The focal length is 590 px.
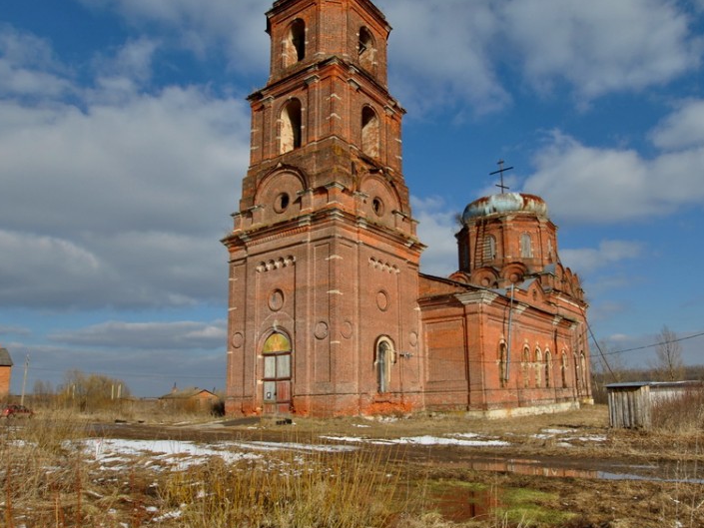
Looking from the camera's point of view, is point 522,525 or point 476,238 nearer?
point 522,525

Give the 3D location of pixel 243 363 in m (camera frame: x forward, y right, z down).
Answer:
(27.32, -4.85, 4.52)

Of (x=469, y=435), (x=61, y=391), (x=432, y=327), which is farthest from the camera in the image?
(x=61, y=391)

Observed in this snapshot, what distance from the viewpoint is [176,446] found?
12747 mm

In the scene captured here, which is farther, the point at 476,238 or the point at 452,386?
the point at 476,238

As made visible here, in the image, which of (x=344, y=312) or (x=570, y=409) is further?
(x=570, y=409)

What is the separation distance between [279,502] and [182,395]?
153 ft

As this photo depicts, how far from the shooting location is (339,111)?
27.2 metres

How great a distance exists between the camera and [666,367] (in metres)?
55.2

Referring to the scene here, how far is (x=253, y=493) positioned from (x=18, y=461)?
3.67 metres

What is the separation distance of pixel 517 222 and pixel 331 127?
20.6 meters

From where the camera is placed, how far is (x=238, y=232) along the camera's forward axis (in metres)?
28.6

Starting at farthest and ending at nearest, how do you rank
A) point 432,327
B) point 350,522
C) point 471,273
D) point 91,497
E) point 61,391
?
point 471,273
point 61,391
point 432,327
point 91,497
point 350,522

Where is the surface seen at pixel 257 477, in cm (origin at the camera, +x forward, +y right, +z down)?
(655, -101, 233)

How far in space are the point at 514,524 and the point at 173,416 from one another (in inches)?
956

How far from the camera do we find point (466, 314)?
28.5m

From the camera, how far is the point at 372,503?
592 centimetres

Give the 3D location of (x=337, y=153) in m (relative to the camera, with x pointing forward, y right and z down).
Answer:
(26.16, -0.60, -4.92)

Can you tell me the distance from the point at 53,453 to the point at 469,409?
21457mm

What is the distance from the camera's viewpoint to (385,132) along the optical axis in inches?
1199

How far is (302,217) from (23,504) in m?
20.4

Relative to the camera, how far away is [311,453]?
11.1m

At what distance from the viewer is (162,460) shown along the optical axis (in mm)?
10260
